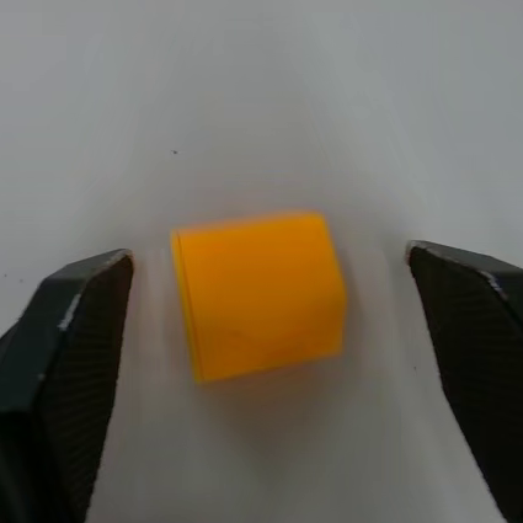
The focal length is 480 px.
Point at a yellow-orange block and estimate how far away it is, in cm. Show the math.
Location: (257, 291)
Endpoints: (182, 308), (343, 278)
Size in the image = √((343 − 182)² + (308 − 278)²) = 164 px
Actual size ≈ 3.2 cm
Distance from the camera = focal length × actual size ÷ size in the image = 480 × 3.2 ÷ 164 = 9.4 cm
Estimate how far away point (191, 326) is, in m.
0.092
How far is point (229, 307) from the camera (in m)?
0.092
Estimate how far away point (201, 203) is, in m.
0.116
